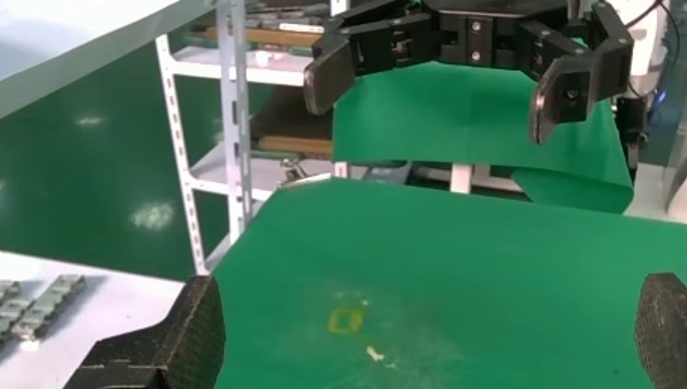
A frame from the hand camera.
**Which is the more faraway one, the point at (230, 54) or the point at (115, 230)?**
The point at (115, 230).

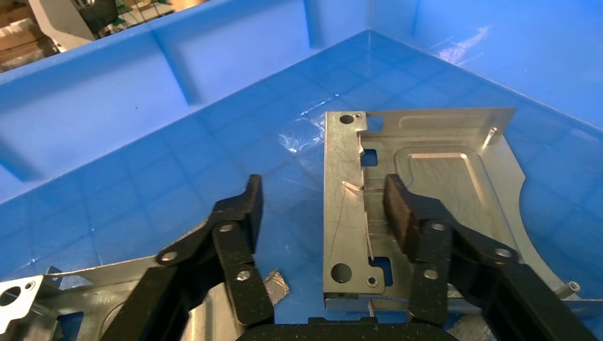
**Which is the more faraway one, the point at (59, 158) or the point at (75, 288)?**
The point at (59, 158).

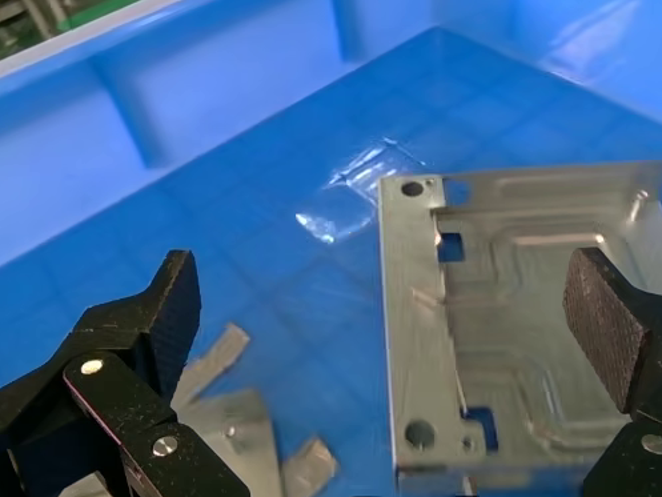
**Which is the more faraway one, the point at (656, 485) or the point at (63, 169)?**
The point at (63, 169).

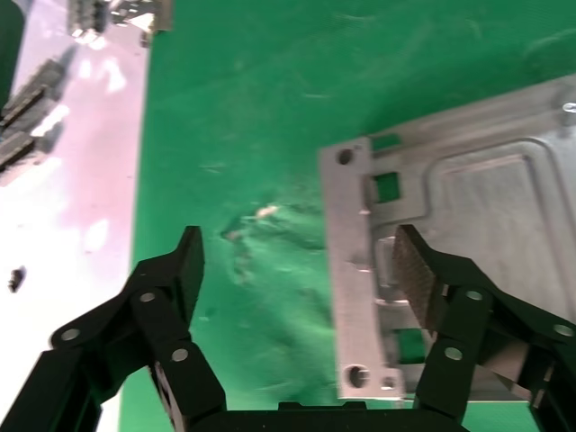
**Which is the more faraway one, the point at (554, 283) or the point at (435, 31)?**
The point at (435, 31).

